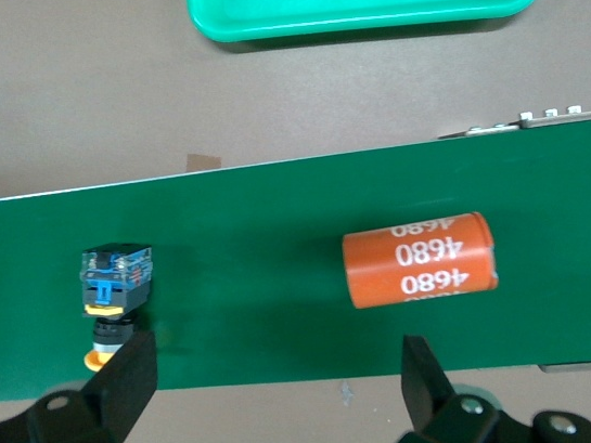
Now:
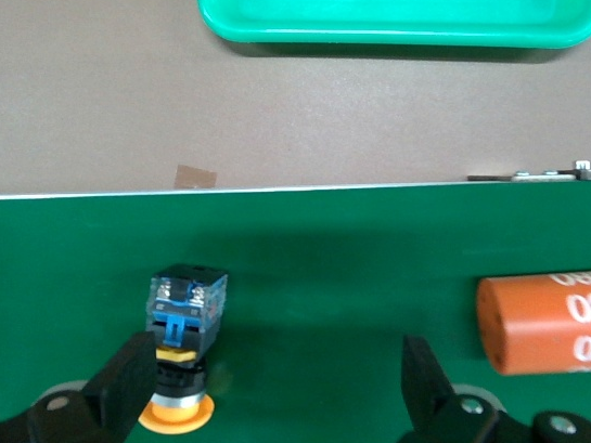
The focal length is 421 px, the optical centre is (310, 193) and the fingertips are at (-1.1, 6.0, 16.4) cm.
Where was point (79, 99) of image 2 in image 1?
[97, 106]
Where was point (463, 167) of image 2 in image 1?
[434, 129]
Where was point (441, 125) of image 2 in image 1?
[411, 95]
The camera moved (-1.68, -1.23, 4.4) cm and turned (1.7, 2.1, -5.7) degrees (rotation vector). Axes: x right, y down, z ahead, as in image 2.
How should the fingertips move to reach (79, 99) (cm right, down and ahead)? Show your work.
Same point in image 1: (97, 106)
Lens distortion: small
With the camera's turn undone = (97, 106) rotated by (-1.7, -2.1, 5.7) degrees = (88, 96)
Parallax in x = 88 - 79 = 9 px, too small to triangulate
Depth by eye ≈ 30.3 cm
Right of the camera ≈ -16.8 cm
Down from the camera ≈ -6.9 cm
From the fingertips = (right, down, depth) - fingertips = (-16.8, -6.9, 30.3) - (-1.1, 6.0, 16.4) = (-15.7, -12.9, 13.9) cm
If I closed now, would that point be between the fingertips? no
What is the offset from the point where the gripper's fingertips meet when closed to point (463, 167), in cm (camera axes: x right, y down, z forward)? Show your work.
Same point in image 1: (434, 129)
Lens distortion: small
With the camera's turn undone = (434, 129) rotated by (-1.7, -2.1, 5.7) degrees = (422, 154)
Parallax in x = 422 - 463 = -41 px
Pixels from centre = 422 - 310 = 112 px
Depth = (focal length × move right - pixels from centre × move ahead) / parallax = (421 × (-1.68) - 112 × 4.4) / (-41) = (-707.28 - 492.8) / (-41) = -1200.08 / (-41) = 29.3 cm
Right of the camera = (x - centre x) × depth / focal length = (463 - 310) × 29.3 / 421 = 10.6 cm
Down from the camera = (y - centre y) × depth / focal length = (167 - 193) × 29.3 / 421 = -1.8 cm
From the fingertips = (right, down, depth) - fingertips = (10.6, -1.8, 29.3) - (-1.1, 6.0, 16.4) = (11.7, -7.8, 12.9) cm
If I closed now, would that point be between the fingertips? no
